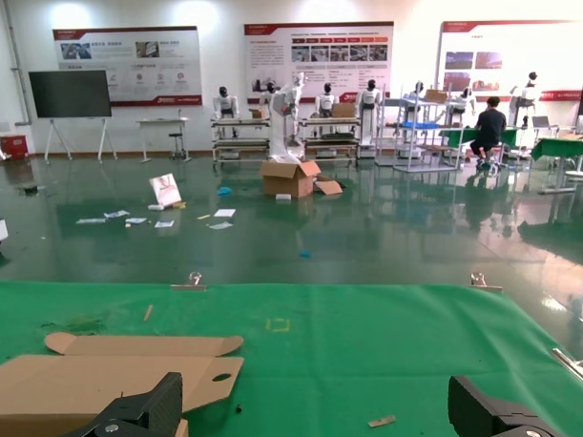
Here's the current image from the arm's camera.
Would the surface at (242,67) be more than 30 feet from the camera in this shot?
no
What's the z-distance of the surface at (9,144) from the camera?
20.5 feet
how far away is the surface at (409,10) from the surface at (9,144)
23.5 feet
What distance separates the surface at (80,113) from the camera?
20.6 feet
